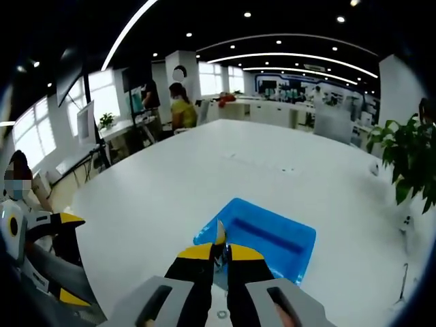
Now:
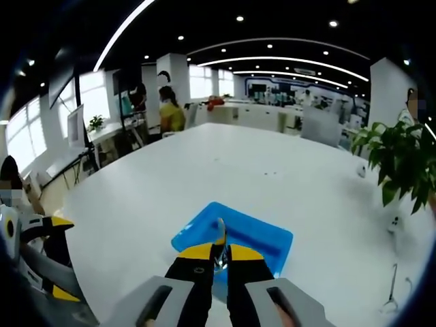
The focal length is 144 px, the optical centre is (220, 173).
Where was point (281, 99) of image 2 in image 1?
[291, 95]
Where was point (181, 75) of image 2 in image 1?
[191, 73]
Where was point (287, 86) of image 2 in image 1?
[298, 82]
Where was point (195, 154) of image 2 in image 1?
[210, 150]
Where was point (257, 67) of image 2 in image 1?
[267, 63]
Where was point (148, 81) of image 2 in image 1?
[158, 78]
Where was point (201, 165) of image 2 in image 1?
[218, 161]
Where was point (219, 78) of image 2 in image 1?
[229, 74]
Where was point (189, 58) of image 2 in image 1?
[198, 55]
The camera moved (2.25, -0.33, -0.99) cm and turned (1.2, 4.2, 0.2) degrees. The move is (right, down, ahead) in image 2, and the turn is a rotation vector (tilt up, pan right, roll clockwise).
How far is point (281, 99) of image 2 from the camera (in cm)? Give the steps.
Same point in image 1: (291, 95)
Lens distortion: too large to triangulate
Estimated depth ≈ 436.8 cm
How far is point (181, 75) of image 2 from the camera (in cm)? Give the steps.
Same point in image 1: (191, 73)
Lens distortion: too large to triangulate
Estimated depth ≈ 340.6 cm
